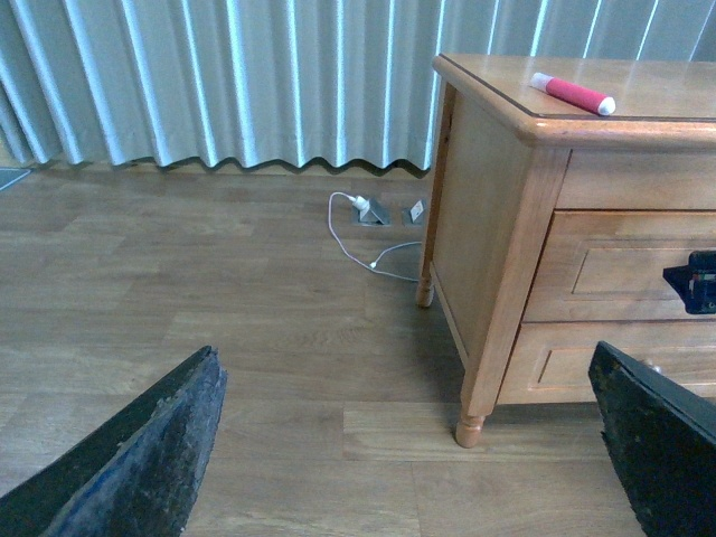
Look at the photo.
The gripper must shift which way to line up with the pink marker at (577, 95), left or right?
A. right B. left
A
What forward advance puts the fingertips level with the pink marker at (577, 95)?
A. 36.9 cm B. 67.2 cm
A
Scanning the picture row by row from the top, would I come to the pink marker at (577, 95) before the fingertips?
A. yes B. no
A
